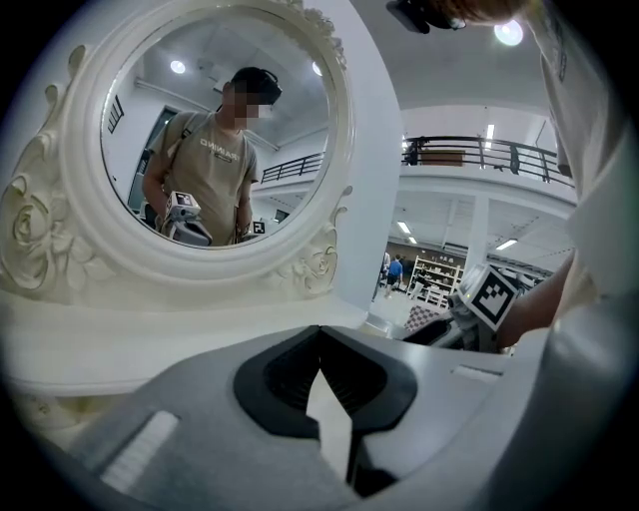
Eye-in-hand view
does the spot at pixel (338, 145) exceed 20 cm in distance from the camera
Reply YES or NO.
YES.
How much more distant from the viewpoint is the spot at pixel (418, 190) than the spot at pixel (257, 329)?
Around 225.0 cm.
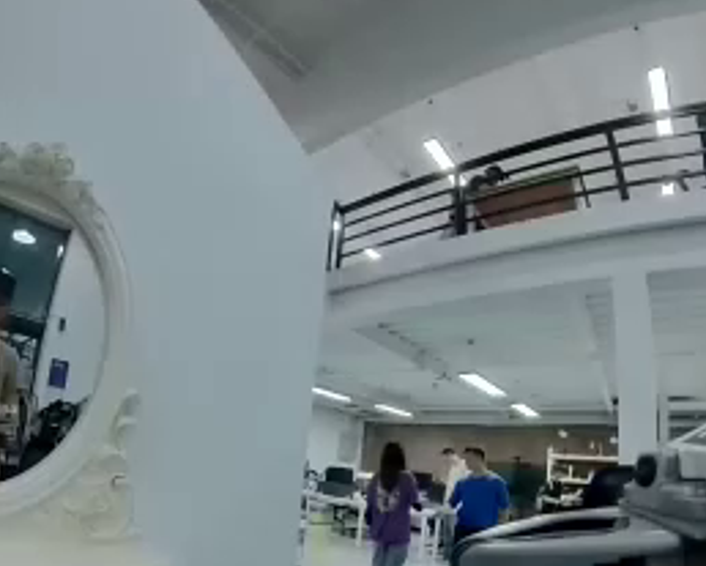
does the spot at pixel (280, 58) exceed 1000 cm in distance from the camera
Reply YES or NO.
NO.
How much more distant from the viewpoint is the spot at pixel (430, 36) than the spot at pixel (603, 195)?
Around 90.1 cm.
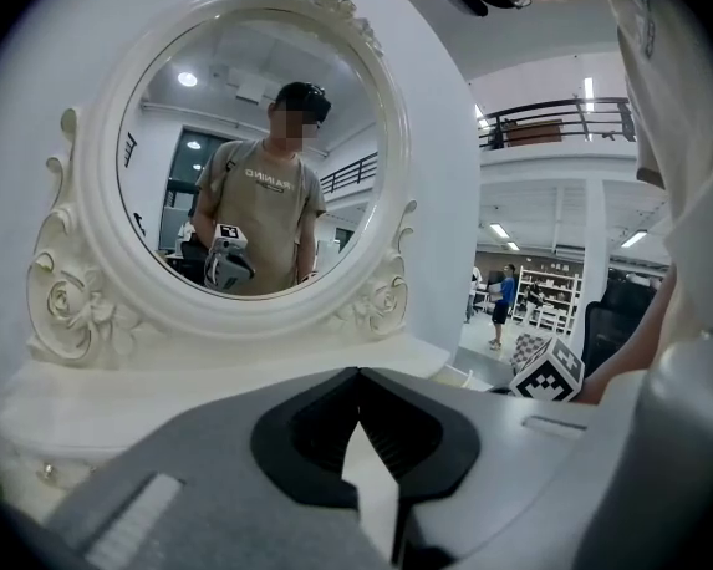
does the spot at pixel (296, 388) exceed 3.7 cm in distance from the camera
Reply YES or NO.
YES.
